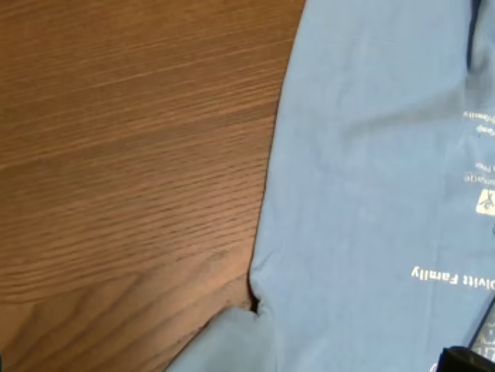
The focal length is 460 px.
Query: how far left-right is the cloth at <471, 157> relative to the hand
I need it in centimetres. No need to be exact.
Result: Right: 19 cm
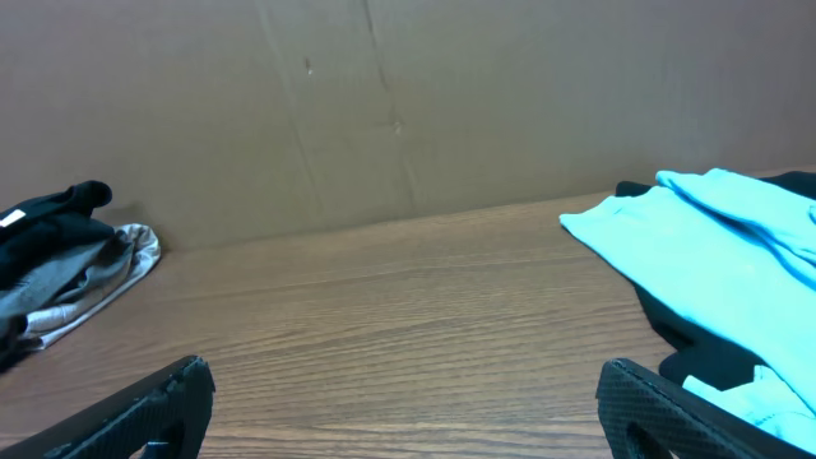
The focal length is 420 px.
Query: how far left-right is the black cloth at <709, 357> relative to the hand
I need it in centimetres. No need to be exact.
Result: Right: 21 cm
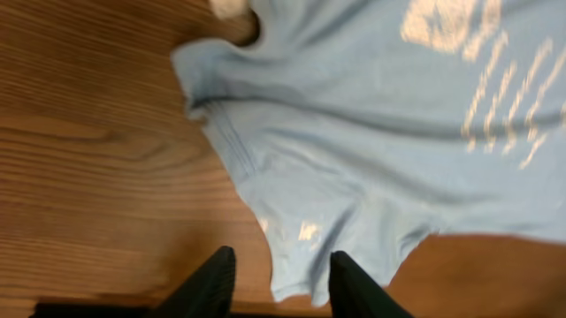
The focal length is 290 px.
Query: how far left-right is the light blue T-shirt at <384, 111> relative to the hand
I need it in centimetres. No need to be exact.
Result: Right: 8 cm
